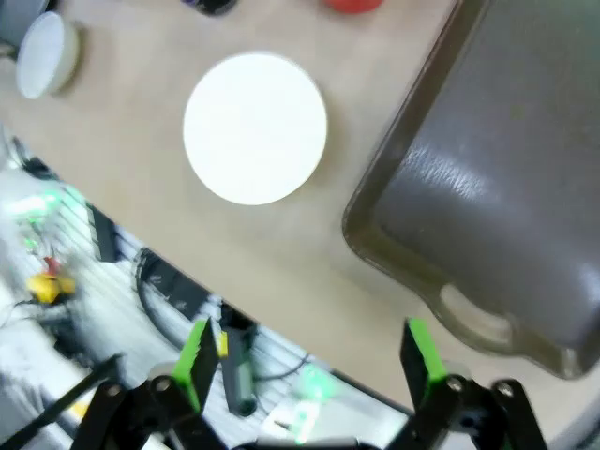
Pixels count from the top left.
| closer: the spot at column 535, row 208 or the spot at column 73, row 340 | The spot at column 535, row 208. |
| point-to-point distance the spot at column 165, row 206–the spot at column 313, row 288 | 17 centimeters. |
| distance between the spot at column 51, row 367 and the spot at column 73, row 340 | 17 centimeters. |
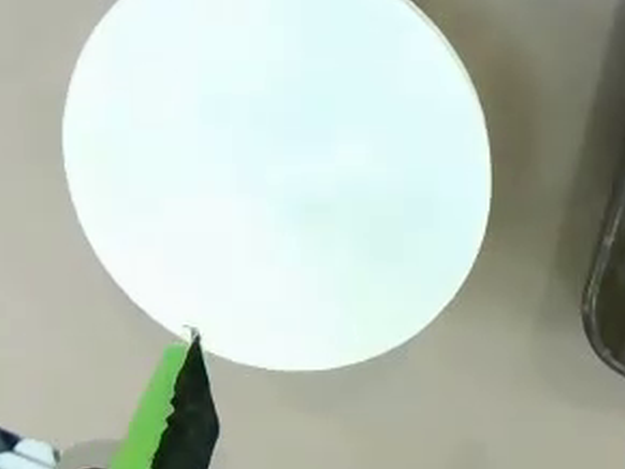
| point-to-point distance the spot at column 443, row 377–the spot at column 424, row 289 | 8 centimeters. |
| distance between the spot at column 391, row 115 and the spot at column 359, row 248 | 4 centimeters. |
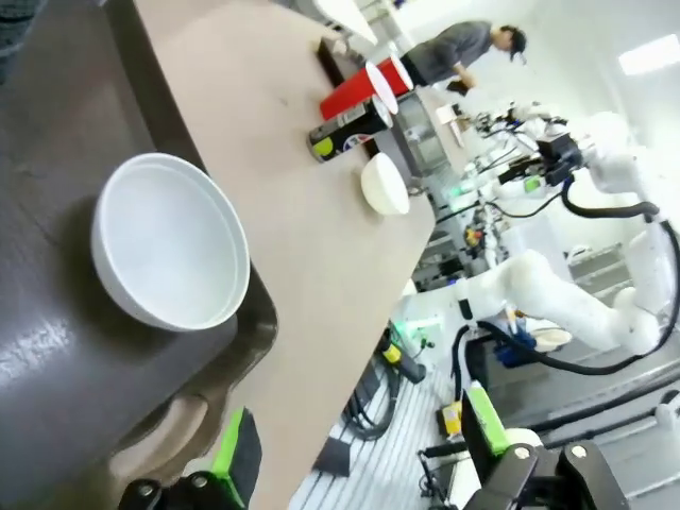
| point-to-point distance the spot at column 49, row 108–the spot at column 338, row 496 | 61 centimeters. |
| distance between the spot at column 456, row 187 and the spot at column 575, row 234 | 182 centimeters. |
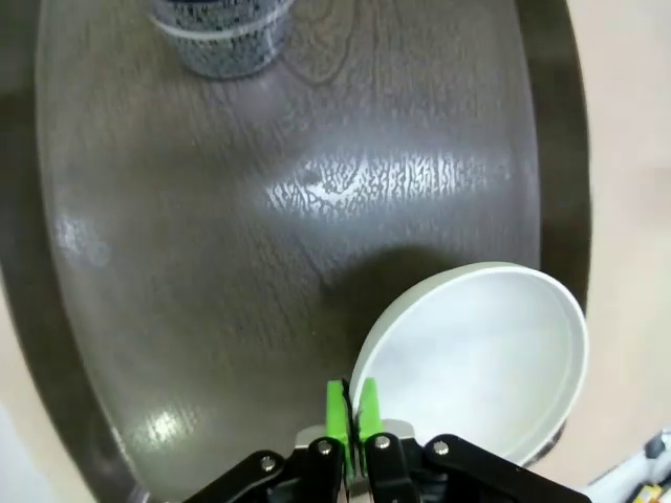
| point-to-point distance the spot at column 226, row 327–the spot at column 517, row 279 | 13 centimeters. |
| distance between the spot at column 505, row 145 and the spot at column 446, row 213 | 5 centimeters. |
